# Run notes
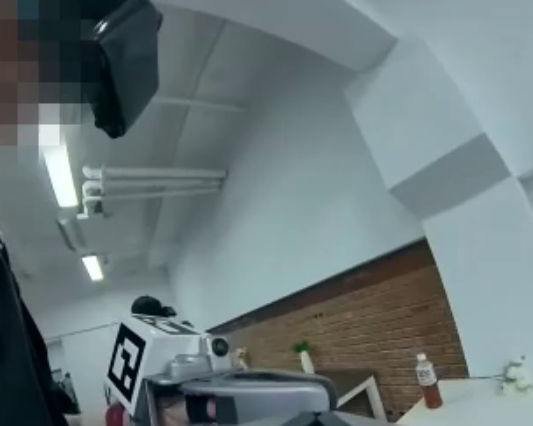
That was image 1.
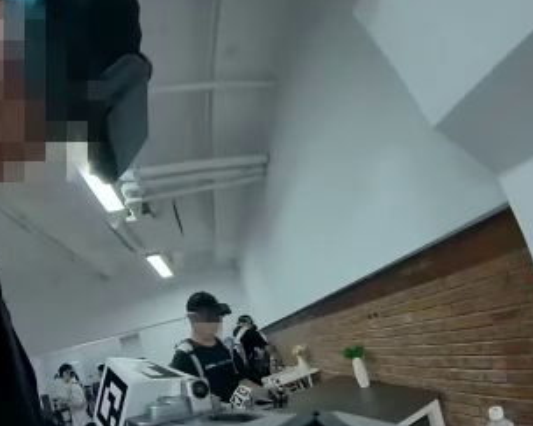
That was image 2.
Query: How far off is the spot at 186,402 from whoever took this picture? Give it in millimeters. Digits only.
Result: 194
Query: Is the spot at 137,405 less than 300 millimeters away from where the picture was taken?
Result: yes
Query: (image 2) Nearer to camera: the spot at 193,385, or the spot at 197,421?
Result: spot at 197,421
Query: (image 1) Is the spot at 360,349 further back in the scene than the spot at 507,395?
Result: yes
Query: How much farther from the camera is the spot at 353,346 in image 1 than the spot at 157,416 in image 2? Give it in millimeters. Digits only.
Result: 1042
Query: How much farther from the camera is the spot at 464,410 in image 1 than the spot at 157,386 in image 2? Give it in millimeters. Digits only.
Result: 292
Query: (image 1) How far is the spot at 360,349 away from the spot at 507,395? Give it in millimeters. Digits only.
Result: 784
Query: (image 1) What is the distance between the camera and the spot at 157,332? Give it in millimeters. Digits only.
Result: 191
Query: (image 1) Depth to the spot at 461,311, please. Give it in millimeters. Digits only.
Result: 688
